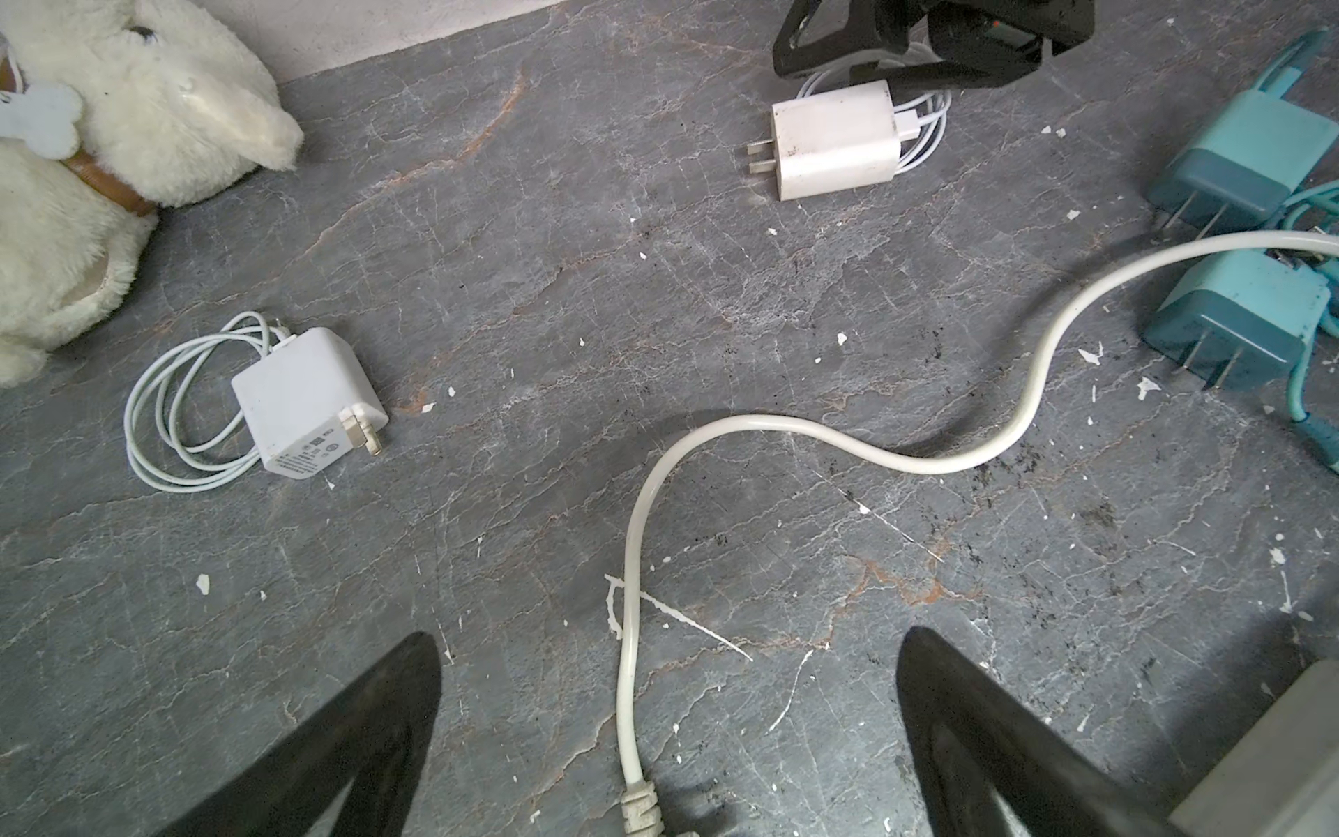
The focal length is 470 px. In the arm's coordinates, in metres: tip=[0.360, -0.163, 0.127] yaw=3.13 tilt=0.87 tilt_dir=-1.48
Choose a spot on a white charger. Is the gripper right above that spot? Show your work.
White charger: pixel (314, 413)
Going straight down, the gripper lands at: (696, 636)
Error right in the image ≈ -0.174 m
Error up in the image ≈ 0.089 m
Image right, in the arm's axes = (cos(yaw), sin(yaw)) = (cos(3.13), sin(3.13)) = (-1.000, 0.012)
Image up, in the arm's axes = (-sin(yaw), cos(yaw)) = (-0.012, -1.000)
Move = error right × image right + error up × image up = -0.174 × (-1.000, 0.012) + 0.089 × (-0.012, -1.000) = (0.173, -0.091) m
Goal = tip + move = (0.360, -0.163) + (0.173, -0.091) = (0.533, -0.254) m
Length of the move = √(0.173² + (-0.091)²) = 0.195 m
Lined up (within 0.02 m)? 0.195 ≥ 0.02, so no
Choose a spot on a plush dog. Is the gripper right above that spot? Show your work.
Plush dog: pixel (155, 114)
Going straight down, the gripper lands at: (696, 636)
Error right in the image ≈ -0.281 m
Error up in the image ≈ 0.239 m
Image right, in the arm's axes = (cos(yaw), sin(yaw)) = (cos(3.13), sin(3.13)) = (-1.000, 0.012)
Image up, in the arm's axes = (-sin(yaw), cos(yaw)) = (-0.012, -1.000)
Move = error right × image right + error up × image up = -0.281 × (-1.000, 0.012) + 0.239 × (-0.012, -1.000) = (0.278, -0.242) m
Goal = tip + move = (0.360, -0.163) + (0.278, -0.242) = (0.638, -0.405) m
Length of the move = √(0.278² + (-0.242)²) = 0.369 m
Lined up (within 0.02 m)? 0.369 ≥ 0.02, so no
